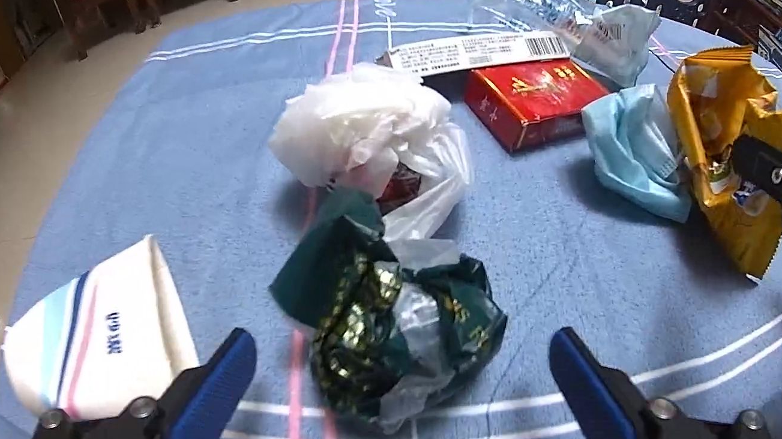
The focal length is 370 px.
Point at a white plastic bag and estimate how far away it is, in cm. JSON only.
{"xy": [367, 120], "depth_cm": 13.5}
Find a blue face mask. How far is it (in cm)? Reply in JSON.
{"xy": [634, 142], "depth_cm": 16.3}
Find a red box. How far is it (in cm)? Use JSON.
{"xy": [530, 104], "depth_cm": 19.1}
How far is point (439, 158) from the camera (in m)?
0.149
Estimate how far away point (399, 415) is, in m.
0.103
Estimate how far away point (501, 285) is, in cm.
15.2
